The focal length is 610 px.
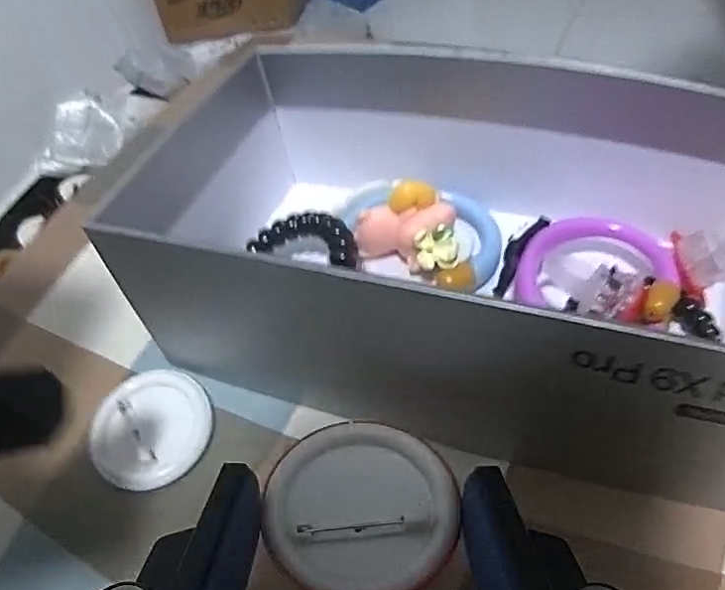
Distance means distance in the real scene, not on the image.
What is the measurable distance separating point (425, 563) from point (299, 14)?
3.734 feet

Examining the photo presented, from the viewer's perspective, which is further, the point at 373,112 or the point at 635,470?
the point at 373,112

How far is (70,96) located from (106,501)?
1020 mm

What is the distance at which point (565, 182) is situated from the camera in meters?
0.196

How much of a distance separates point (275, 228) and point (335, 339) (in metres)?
0.079

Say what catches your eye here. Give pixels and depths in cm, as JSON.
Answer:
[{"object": "red-rimmed pin badge", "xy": [360, 514], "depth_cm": 11.8}, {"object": "grey box", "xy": [546, 389], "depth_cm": 12.4}]

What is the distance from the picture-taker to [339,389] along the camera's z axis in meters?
0.161

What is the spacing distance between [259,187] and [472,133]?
0.265ft

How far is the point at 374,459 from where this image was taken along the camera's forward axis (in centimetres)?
12.6

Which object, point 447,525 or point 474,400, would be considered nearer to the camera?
point 447,525

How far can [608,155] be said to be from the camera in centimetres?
18.2

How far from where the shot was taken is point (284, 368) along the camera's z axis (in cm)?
16.4

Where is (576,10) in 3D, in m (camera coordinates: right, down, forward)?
(0.485, -0.652, 1.228)

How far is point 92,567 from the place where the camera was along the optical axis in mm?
151

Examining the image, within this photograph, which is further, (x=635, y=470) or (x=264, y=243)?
(x=264, y=243)

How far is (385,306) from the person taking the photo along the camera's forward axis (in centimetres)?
12.4

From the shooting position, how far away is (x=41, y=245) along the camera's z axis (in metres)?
0.255

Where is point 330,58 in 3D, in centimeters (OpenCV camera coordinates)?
(-1.1, -8.0, 19.7)
